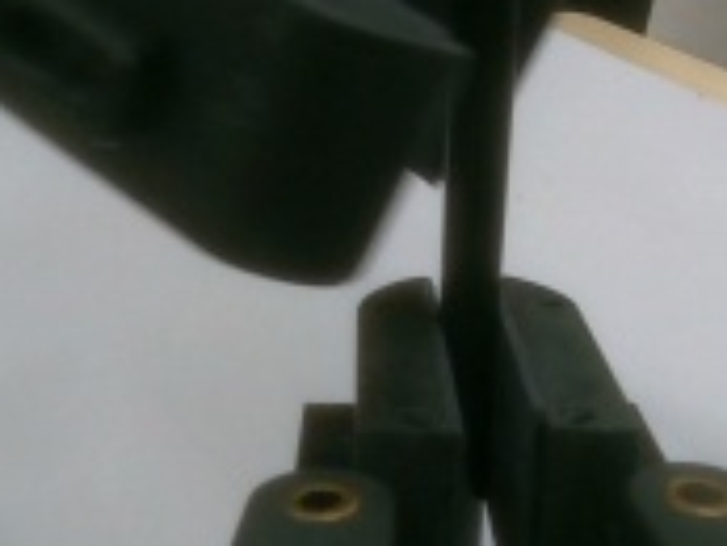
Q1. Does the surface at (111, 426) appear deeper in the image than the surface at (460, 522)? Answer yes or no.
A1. Yes

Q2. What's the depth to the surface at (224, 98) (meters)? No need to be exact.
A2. 0.07

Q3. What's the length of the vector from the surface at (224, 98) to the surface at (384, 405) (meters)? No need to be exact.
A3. 0.03

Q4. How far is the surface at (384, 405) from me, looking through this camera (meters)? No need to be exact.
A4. 0.08

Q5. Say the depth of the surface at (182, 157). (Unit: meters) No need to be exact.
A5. 0.07

